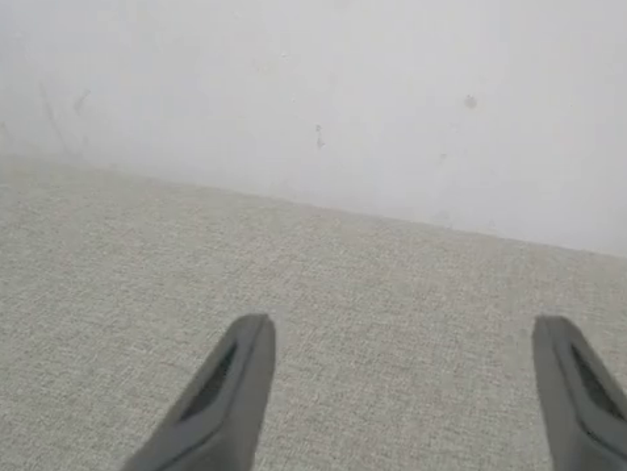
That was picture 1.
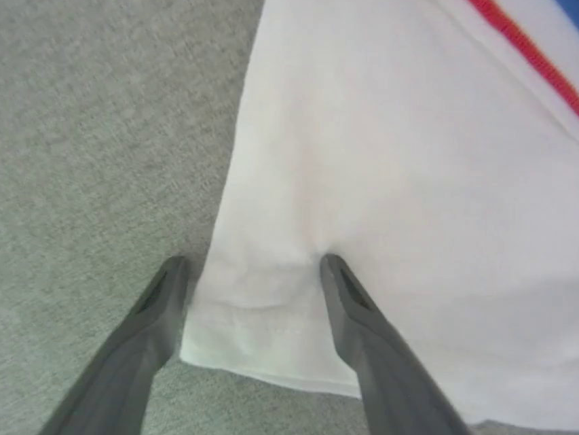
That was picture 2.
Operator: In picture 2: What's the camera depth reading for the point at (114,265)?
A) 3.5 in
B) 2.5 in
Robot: A)
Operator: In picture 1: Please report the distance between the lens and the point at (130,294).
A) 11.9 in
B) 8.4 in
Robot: A)
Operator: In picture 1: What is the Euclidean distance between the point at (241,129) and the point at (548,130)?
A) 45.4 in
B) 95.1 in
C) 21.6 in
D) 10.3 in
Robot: D)
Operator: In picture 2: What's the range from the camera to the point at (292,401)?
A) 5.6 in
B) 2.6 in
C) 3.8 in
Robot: C)
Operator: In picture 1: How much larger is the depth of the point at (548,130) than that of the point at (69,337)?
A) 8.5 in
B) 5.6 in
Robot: A)
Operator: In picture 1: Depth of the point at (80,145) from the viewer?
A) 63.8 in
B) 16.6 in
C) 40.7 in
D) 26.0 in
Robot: D)
